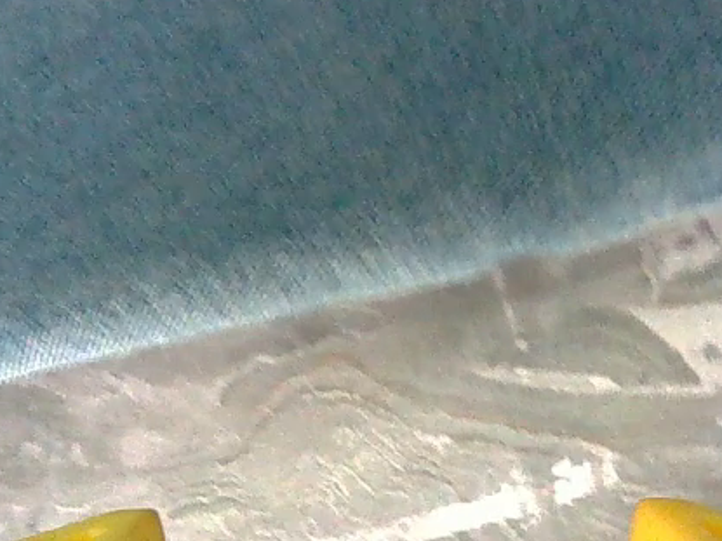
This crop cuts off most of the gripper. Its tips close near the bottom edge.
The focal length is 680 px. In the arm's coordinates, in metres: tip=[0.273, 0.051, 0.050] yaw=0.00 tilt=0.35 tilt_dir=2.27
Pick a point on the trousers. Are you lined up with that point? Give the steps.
Trousers: pixel (354, 89)
Spot straight below the gripper: (442, 432)
Gap right in the picture: about -0.015 m
Gap up in the picture: about 0.063 m
Picture right, in the arm's axes = (cos(yaw), sin(yaw)) = (cos(0.00), sin(0.00)) = (1.000, 0.000)
Picture up, in the arm's axes = (-sin(yaw), cos(yaw)) = (0.000, 1.000)
Move = gap right * picture right + gap up * picture up = -0.015 * (1.000, 0.000) + 0.063 * (0.000, 1.000) = (-0.015, 0.063) m
Target = tip + move = (0.273, 0.051) + (-0.015, 0.063) = (0.258, 0.114) m
Length of the move = sqrt((-0.015)^2 + 0.063^2) = 0.065 m
Lined up (within 0.02 m)? 0.065 >= 0.02, so no
